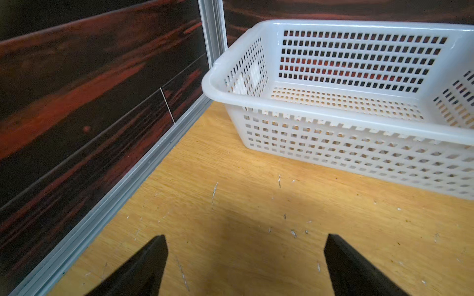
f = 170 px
1. How far up or down in the gripper frame must the TCP shift to be aligned with the white perforated basket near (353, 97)? Tell me briefly.
2.9cm up.
2. How far to the left or right of where the gripper is pointing is the white perforated basket? Answer in a sentence.
My estimate is 21.1cm to the right.
3. How far does the arm still need to advance before the fingertips are even with the white perforated basket? Tell me briefly.
Looks like 26.4cm.
